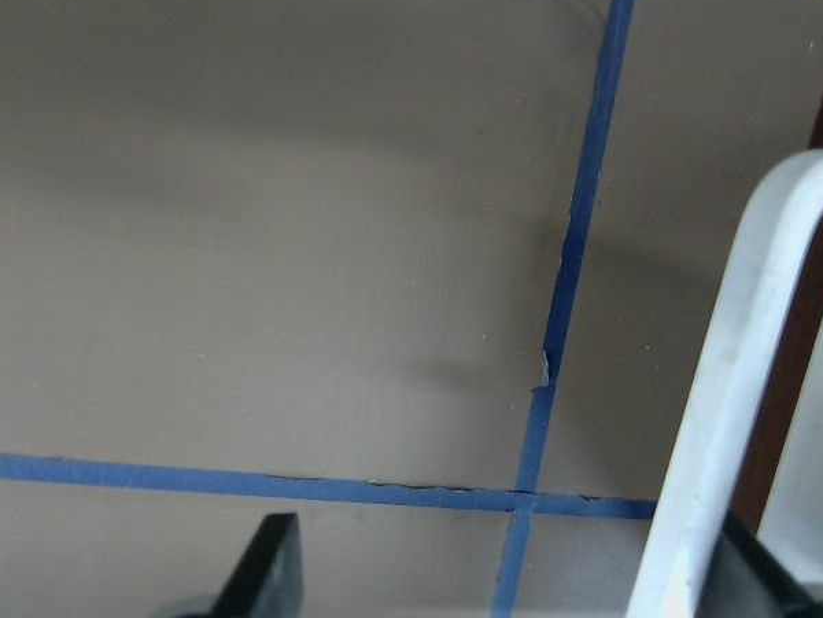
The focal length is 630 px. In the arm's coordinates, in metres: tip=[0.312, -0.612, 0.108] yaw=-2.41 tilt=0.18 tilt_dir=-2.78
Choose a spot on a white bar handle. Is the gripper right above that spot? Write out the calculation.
White bar handle: pixel (746, 370)
Where the gripper would land: (428, 389)
Gap right in the picture ≈ 0.051 m
Gap up in the picture ≈ 0.044 m
Picture right, in the arm's axes = (cos(yaw), sin(yaw)) = (cos(-2.41), sin(-2.41)) = (-0.744, -0.668)
Picture up, in the arm's axes = (-sin(yaw), cos(yaw)) = (0.668, -0.744)
Move = gap right × picture right + gap up × picture up = 0.051 × (-0.744, -0.668) + 0.044 × (0.668, -0.744) = (-0.009, -0.067) m
Goal = tip + move = (0.312, -0.612) + (-0.009, -0.067) = (0.303, -0.679) m
Length of the move = √((-0.009)² + (-0.067)²) = 0.068 m
Lined up (within 0.02 m)? 0.068 ≥ 0.02, so no
